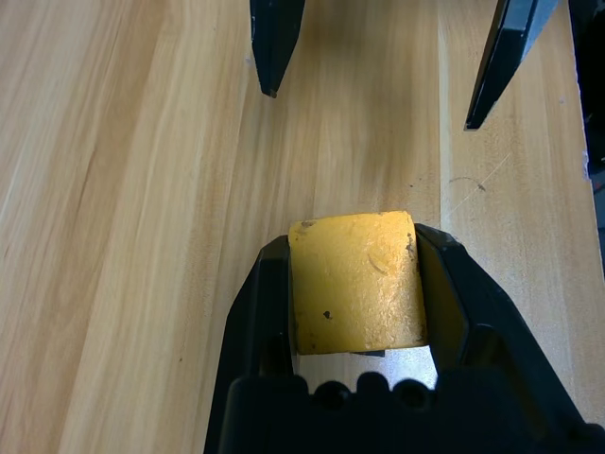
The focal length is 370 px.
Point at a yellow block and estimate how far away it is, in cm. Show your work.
Location: (355, 278)
Endpoints: (350, 216), (363, 350)
Apparent span = √((363 − 350)² + (350 − 216)²) = 135 px
Physical span ≈ 4.3 cm
Depth = focal length × physical span / apparent span = 370 × 4.3 / 135 = 11.8 cm
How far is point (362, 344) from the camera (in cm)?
11.5
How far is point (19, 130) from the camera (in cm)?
27.0
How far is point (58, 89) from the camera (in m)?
0.276
